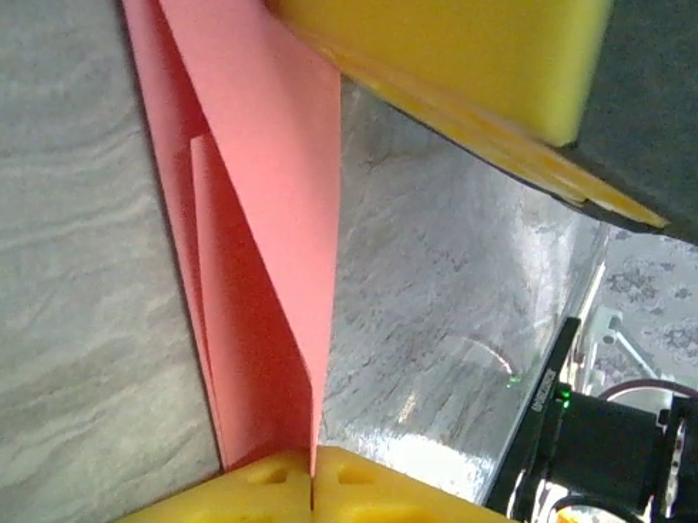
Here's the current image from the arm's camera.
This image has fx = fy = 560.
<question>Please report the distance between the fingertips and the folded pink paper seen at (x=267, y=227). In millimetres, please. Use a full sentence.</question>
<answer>Right now, the folded pink paper seen at (x=267, y=227) is 44 millimetres from the gripper tips.</answer>
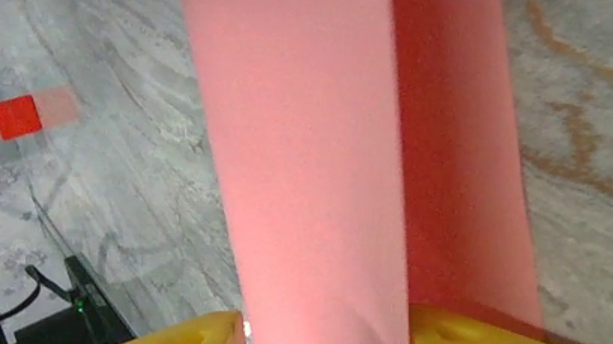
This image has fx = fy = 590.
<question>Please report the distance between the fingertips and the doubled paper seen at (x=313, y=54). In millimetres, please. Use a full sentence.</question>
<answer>Right now, the doubled paper seen at (x=313, y=54) is 49 millimetres from the gripper tips.</answer>
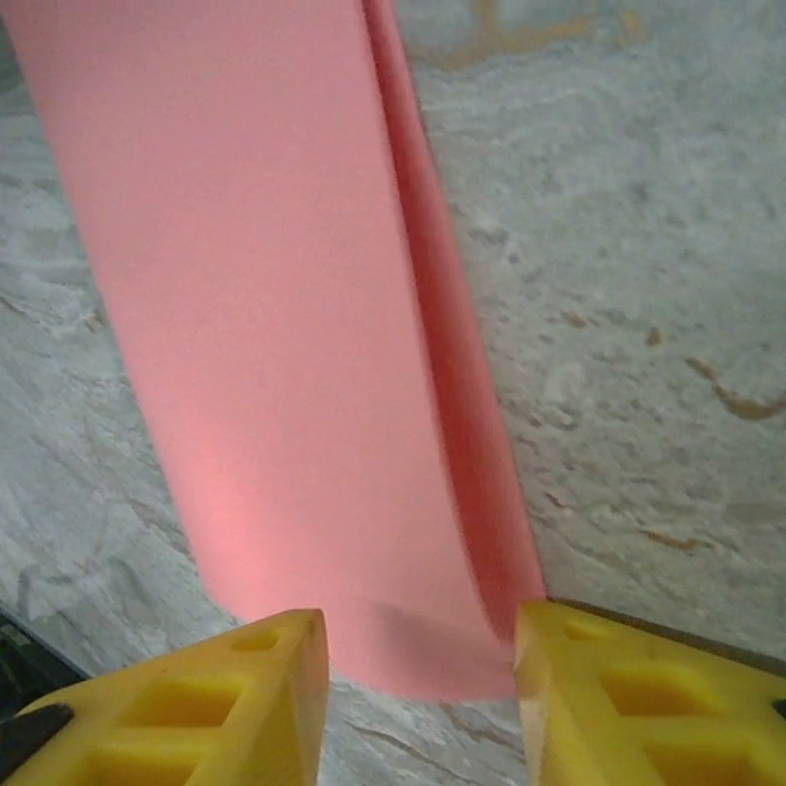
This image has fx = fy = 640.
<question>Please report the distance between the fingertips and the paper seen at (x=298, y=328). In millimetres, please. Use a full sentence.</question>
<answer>Right now, the paper seen at (x=298, y=328) is 53 millimetres from the gripper tips.</answer>
